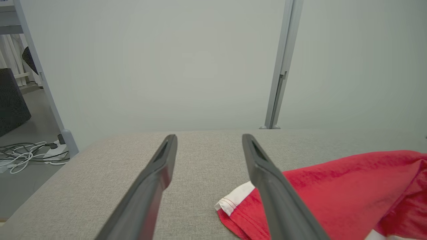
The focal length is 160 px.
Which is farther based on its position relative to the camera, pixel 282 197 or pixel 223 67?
pixel 223 67

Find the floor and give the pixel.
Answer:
[19, 186]

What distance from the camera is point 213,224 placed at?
0.224 meters

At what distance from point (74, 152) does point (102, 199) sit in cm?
75.3

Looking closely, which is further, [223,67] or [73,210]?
[223,67]

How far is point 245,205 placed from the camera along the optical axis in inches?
9.07

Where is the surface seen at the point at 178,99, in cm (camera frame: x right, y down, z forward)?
(-15.2, -12.6, 71.9)

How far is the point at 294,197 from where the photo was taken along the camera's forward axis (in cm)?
6.2

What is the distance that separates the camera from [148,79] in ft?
2.212

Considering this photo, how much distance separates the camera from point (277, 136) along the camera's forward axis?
45.2 centimetres

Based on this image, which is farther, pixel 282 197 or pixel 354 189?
pixel 354 189

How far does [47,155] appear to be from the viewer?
0.926m

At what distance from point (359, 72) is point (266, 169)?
37.23 inches

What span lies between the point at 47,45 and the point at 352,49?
123.4 cm

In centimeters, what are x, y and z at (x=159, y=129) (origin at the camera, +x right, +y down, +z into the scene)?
(-25.5, 0.9, 77.5)

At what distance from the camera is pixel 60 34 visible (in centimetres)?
57.3

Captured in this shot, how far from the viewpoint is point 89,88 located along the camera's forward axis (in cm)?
67.4

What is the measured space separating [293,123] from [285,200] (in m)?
0.848
